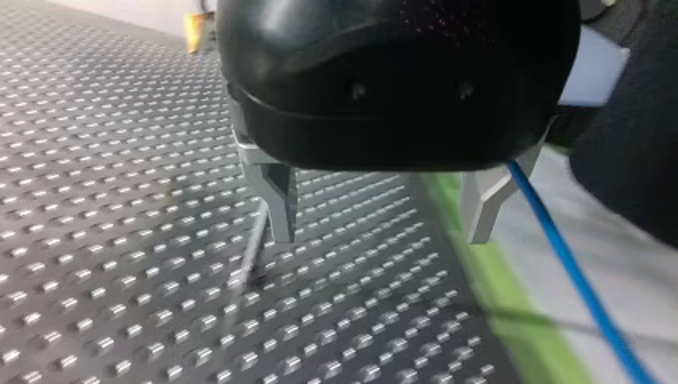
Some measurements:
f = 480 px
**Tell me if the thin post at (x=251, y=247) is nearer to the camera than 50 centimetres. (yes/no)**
yes

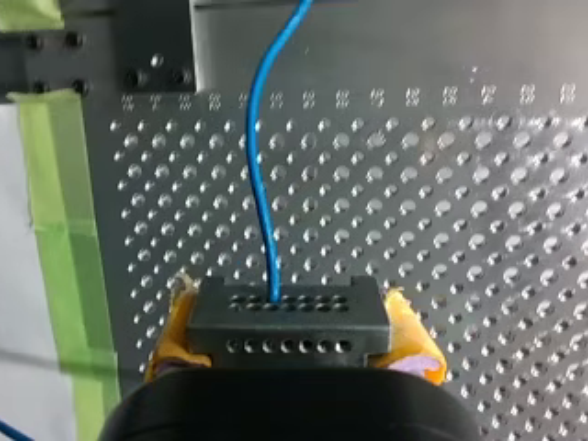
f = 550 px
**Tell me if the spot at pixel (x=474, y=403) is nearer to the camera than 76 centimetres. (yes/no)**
yes

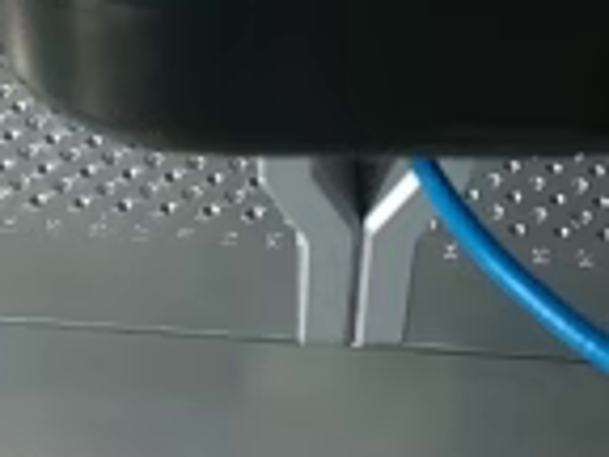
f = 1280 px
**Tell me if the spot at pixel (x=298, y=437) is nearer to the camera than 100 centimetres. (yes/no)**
yes

